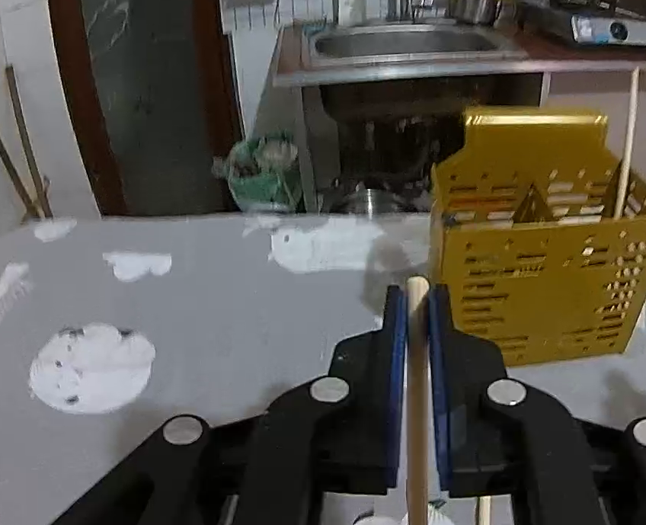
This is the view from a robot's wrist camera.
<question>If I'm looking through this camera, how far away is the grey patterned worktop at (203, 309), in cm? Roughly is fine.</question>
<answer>40 centimetres.</answer>
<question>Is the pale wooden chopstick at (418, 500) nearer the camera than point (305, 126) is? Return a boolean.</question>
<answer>True</answer>
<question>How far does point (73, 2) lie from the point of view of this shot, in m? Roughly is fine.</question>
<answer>1.26 metres.</answer>
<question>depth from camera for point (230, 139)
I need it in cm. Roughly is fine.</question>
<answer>160 centimetres.</answer>
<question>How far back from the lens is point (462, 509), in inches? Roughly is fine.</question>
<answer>10 inches.</answer>
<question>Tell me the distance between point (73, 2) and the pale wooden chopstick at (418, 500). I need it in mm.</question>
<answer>1712 millimetres.</answer>
